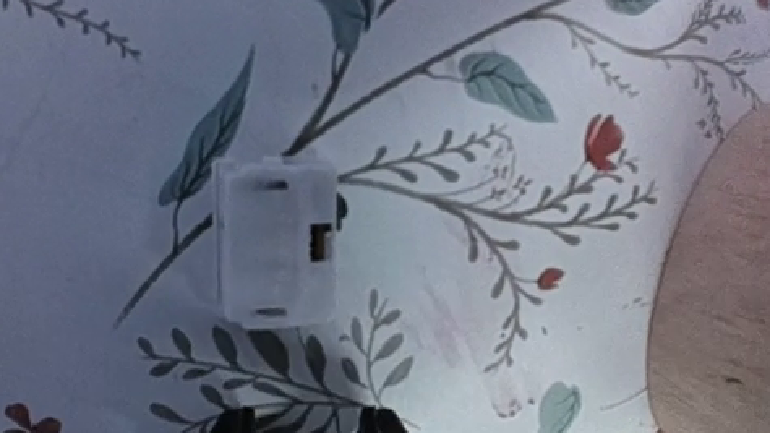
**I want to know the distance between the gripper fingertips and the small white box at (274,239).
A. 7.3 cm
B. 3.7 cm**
B

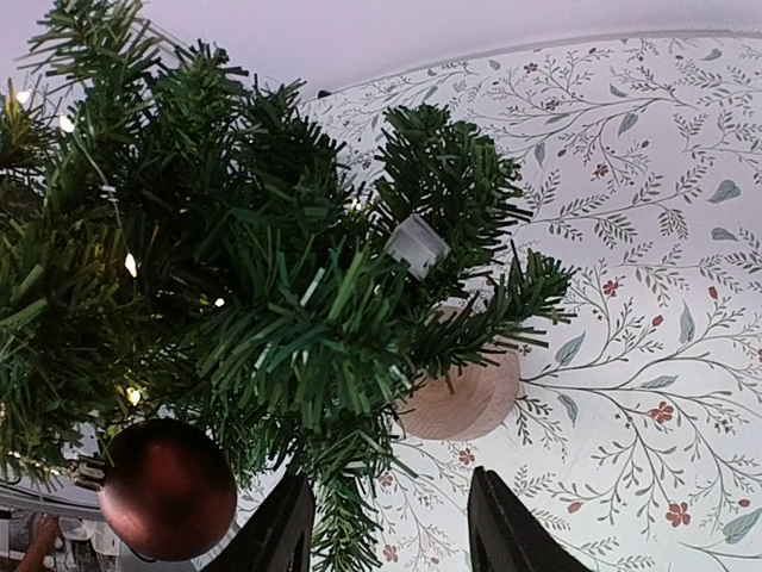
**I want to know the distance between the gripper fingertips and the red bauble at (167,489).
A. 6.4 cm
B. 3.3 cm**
A

